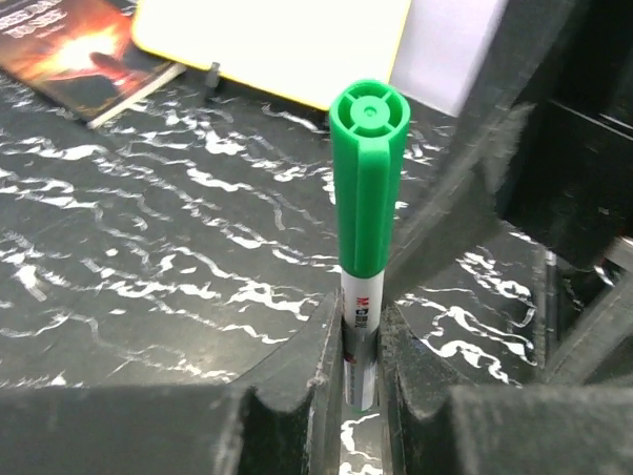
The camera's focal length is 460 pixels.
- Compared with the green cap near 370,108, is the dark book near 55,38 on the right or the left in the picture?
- left
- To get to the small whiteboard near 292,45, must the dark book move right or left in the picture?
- right
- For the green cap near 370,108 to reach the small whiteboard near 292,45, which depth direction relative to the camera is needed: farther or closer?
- farther
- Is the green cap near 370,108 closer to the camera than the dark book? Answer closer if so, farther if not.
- closer
